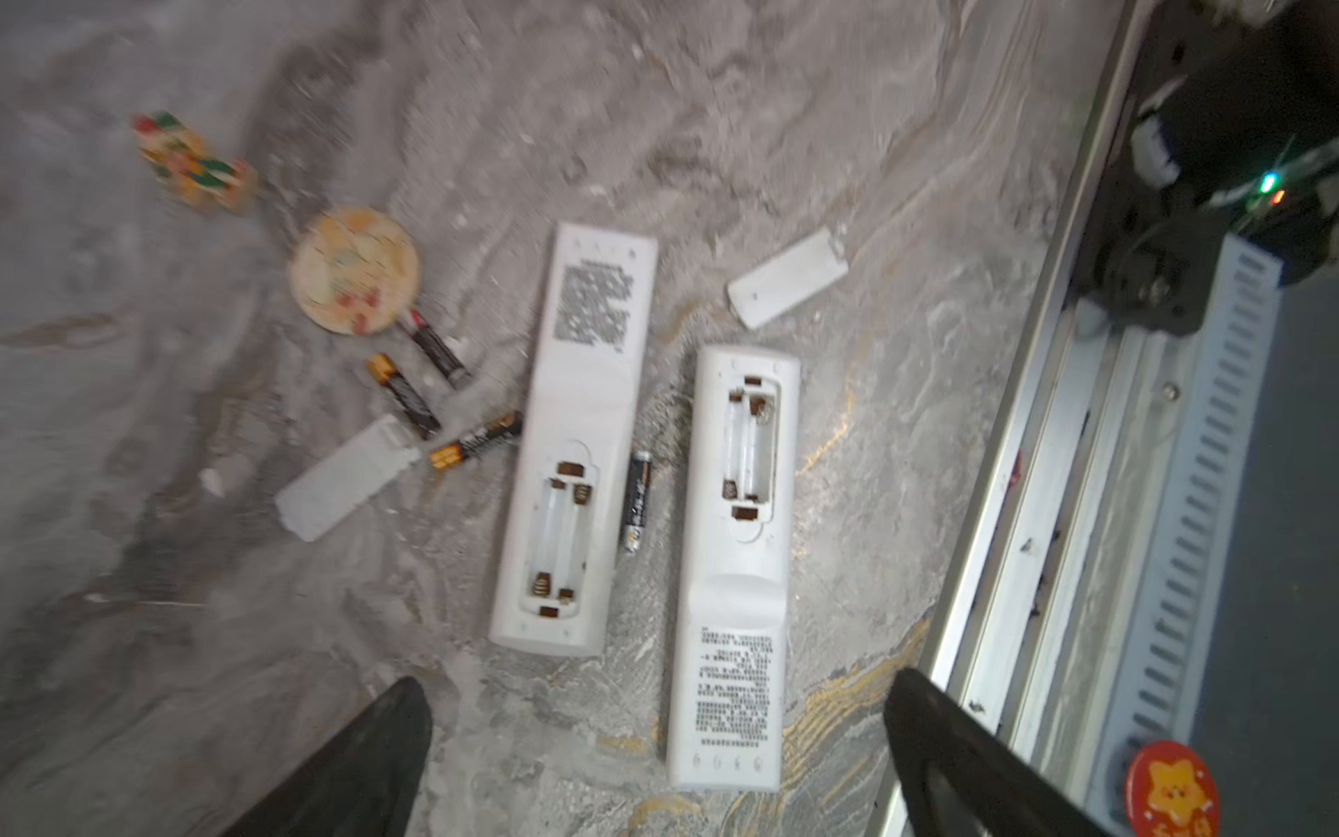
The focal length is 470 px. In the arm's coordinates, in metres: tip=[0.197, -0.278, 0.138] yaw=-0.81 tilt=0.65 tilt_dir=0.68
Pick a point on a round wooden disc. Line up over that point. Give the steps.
Round wooden disc: pixel (354, 269)
Spot straight below the gripper: (634, 600)
Gap right in the picture ≈ -0.132 m
Gap up in the picture ≈ 0.143 m
Picture right, in the arm's axes = (cos(yaw), sin(yaw)) = (cos(-0.81), sin(-0.81)) = (0.689, -0.724)
Picture up, in the arm's axes = (-sin(yaw), cos(yaw)) = (0.724, 0.689)
Move = gap right * picture right + gap up * picture up = -0.132 * (0.689, -0.724) + 0.143 * (0.724, 0.689) = (0.013, 0.194) m
New position = tip + move = (0.197, -0.278) + (0.013, 0.194) = (0.210, -0.084) m
Length of the move = sqrt(0.013^2 + 0.194^2) = 0.194 m
Lined up before the move (within 0.02 m)? 0.194 >= 0.02, so no
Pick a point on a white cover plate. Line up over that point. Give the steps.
White cover plate: pixel (346, 478)
Spot straight below the gripper: (634, 600)
Gap right in the picture ≈ -0.131 m
Gap up in the picture ≈ 0.053 m
Picture right, in the arm's axes = (cos(yaw), sin(yaw)) = (cos(-0.81), sin(-0.81)) = (0.689, -0.724)
Picture up, in the arm's axes = (-sin(yaw), cos(yaw)) = (0.724, 0.689)
Move = gap right * picture right + gap up * picture up = -0.131 * (0.689, -0.724) + 0.053 * (0.724, 0.689) = (-0.052, 0.131) m
New position = tip + move = (0.197, -0.278) + (-0.052, 0.131) = (0.145, -0.147) m
Length of the move = sqrt((-0.052)^2 + 0.131^2) = 0.141 m
Lined up before the move (within 0.02 m)? 0.141 >= 0.02, so no
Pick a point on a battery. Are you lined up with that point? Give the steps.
Battery: pixel (402, 395)
Spot straight below the gripper: (634, 600)
Gap right in the picture ≈ -0.106 m
Gap up in the picture ≈ 0.087 m
Picture right, in the arm's axes = (cos(yaw), sin(yaw)) = (cos(-0.81), sin(-0.81)) = (0.689, -0.724)
Picture up, in the arm's axes = (-sin(yaw), cos(yaw)) = (0.724, 0.689)
Move = gap right * picture right + gap up * picture up = -0.106 * (0.689, -0.724) + 0.087 * (0.724, 0.689) = (-0.010, 0.137) m
New position = tip + move = (0.197, -0.278) + (-0.010, 0.137) = (0.187, -0.141) m
Length of the move = sqrt((-0.010)^2 + 0.137^2) = 0.137 m
Lined up (within 0.02 m)? 0.137 >= 0.02, so no
